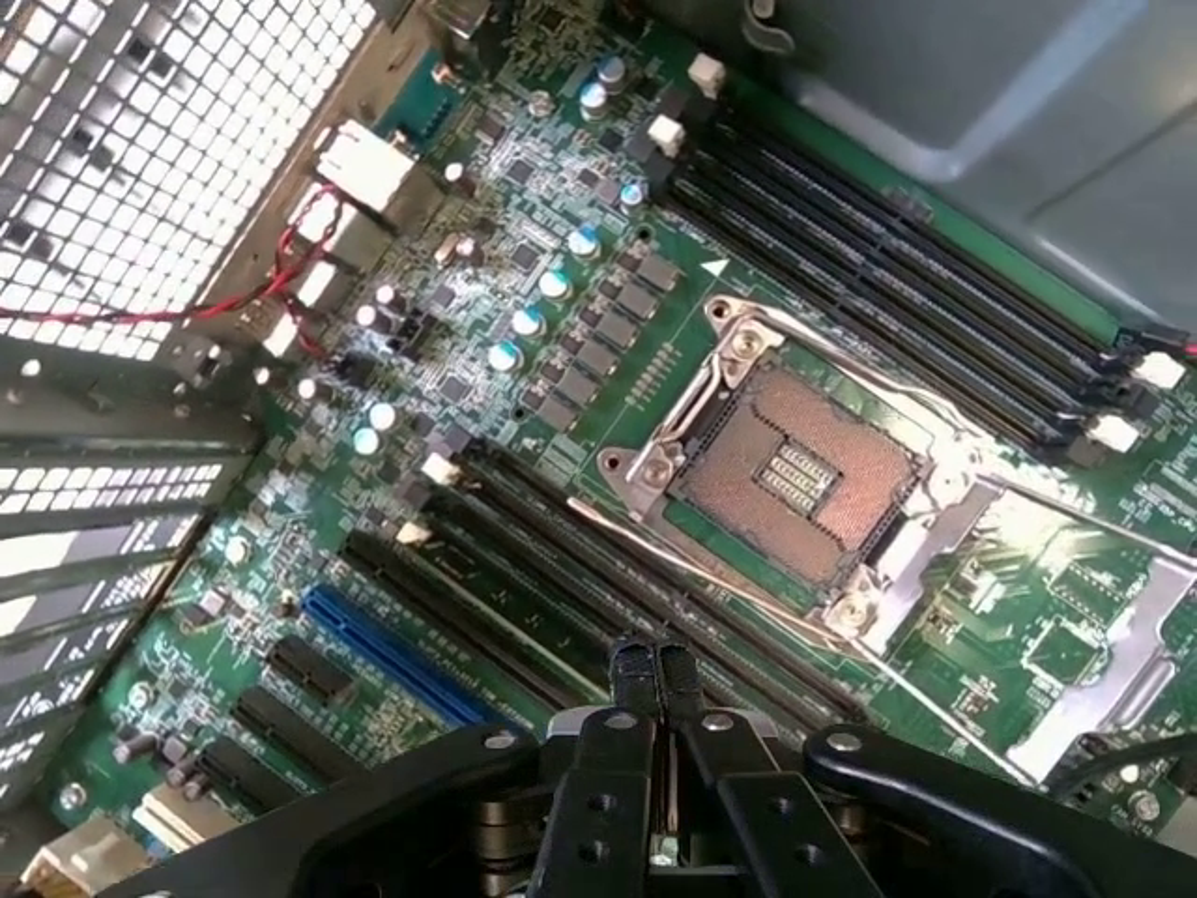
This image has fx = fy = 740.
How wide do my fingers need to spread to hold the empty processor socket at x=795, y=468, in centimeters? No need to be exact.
6 centimeters
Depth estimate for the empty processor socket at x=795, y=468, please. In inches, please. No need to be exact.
9 inches
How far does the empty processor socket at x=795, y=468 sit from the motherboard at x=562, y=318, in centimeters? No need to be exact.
8 centimeters
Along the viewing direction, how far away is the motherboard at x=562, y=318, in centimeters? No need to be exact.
23 centimeters
